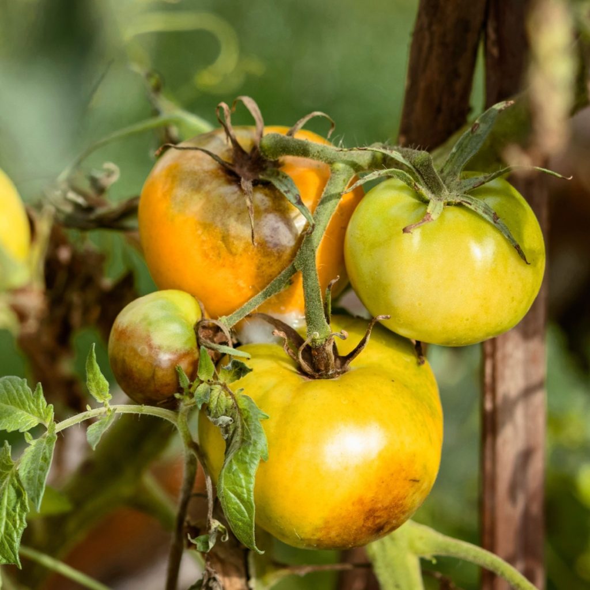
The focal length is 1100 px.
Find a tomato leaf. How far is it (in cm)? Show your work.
Location: (238, 458)
Edges: (235, 393), (246, 546)
Size in the image = sqrt((246 - 235)^2 + (546 - 393)^2) = 153 px
True size ≈ 4.4 cm
Distance from the camera = focal length * true size / size in the image = 1100 * 4.4 / 153 = 31.6 cm
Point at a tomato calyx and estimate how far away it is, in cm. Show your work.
Location: (452, 175)
Edges: (349, 188), (565, 177)
Size in the image = sqrt((565 - 349)^2 + (188 - 177)^2) = 216 px
True size ≈ 6.6 cm
Distance from the camera = focal length * true size / size in the image = 1100 * 6.6 / 216 = 33.6 cm
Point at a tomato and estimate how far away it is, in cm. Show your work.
Location: (340, 441)
Edges: (259, 524), (416, 362)
Size in the image = sqrt((416 - 259)^2 + (524 - 362)^2) = 226 px
True size ≈ 6.8 cm
Distance from the camera = focal length * true size / size in the image = 1100 * 6.8 / 226 = 33.1 cm
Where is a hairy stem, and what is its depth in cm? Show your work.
Location: (311, 250)
Edges: (313, 345), (336, 163)
Size in the image = sqrt((336 - 313)^2 + (345 - 163)^2) = 183 px
True size ≈ 5.7 cm
Distance from the camera = focal length * true size / size in the image = 1100 * 5.7 / 183 = 34.3 cm
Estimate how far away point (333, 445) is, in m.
0.32
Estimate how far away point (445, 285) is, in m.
0.33
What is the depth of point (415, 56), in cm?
42.7
